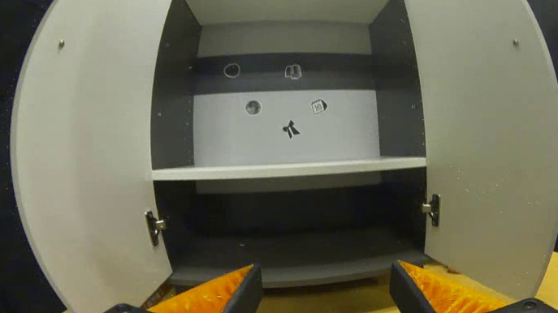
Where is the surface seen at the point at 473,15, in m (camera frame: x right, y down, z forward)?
(0.236, -0.211, 0.219)

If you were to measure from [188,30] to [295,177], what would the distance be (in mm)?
483

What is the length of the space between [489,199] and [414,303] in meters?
0.241

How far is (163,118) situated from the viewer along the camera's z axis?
0.447 metres

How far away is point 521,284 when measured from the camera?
16.2 centimetres

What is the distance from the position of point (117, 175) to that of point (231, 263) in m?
0.286

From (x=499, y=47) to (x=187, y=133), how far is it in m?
0.612

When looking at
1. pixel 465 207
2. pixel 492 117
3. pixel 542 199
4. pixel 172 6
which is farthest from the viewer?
pixel 172 6

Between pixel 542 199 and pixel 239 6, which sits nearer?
pixel 542 199

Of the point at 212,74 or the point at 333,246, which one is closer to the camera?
the point at 333,246

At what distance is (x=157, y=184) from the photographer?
0.386 metres

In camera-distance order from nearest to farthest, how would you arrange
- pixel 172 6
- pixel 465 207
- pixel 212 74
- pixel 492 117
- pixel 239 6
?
pixel 492 117, pixel 465 207, pixel 172 6, pixel 239 6, pixel 212 74

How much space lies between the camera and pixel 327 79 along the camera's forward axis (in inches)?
25.08

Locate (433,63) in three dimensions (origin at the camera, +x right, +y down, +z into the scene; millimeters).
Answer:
(235, -170, 337)

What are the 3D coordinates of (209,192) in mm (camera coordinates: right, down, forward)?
(-170, 98, 619)

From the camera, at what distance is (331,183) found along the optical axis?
2.061 feet

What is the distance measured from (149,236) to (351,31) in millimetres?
712

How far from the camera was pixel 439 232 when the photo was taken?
349mm

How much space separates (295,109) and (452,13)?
0.441m

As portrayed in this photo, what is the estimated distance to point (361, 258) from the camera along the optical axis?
432 mm

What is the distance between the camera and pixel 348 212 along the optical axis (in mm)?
633

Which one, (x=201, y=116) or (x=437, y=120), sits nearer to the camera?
(x=437, y=120)

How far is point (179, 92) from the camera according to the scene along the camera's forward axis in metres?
0.528
